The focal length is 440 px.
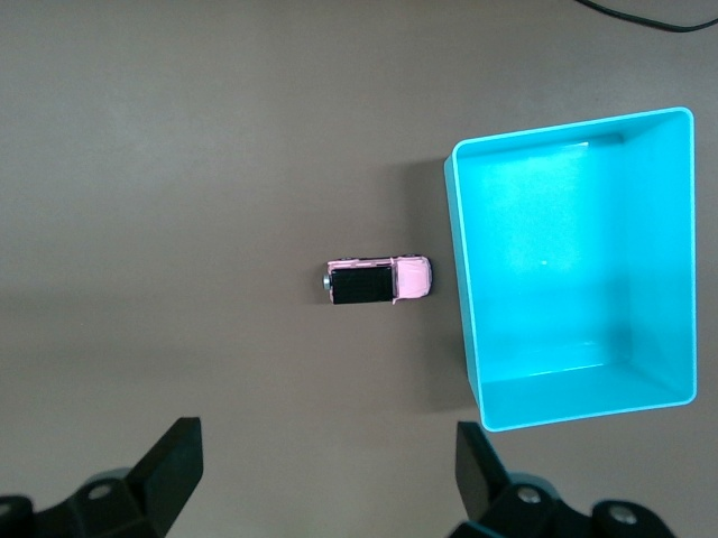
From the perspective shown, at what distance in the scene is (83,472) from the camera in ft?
1.985

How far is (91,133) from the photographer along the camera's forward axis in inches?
20.68

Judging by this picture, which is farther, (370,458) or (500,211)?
(370,458)

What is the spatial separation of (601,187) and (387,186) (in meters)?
0.267

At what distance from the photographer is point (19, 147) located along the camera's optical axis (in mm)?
528

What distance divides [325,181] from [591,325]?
1.292 feet

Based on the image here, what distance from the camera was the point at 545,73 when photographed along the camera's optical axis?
515 millimetres

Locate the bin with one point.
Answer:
(462, 303)

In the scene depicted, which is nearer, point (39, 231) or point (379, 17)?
point (379, 17)

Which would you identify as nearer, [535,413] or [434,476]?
[535,413]

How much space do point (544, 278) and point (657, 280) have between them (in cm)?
12.4

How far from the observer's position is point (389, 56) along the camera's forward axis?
0.511 m

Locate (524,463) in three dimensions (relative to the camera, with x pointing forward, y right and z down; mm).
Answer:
(605, 229, 271)

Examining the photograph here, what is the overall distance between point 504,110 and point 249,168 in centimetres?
31.8

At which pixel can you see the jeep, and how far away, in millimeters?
[378,281], 508 millimeters

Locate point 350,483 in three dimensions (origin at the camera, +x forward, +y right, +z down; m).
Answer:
(0.610, -0.016, 0.301)

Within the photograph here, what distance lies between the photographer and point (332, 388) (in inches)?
23.03

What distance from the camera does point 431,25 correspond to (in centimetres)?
50.6

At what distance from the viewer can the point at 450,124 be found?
0.525m
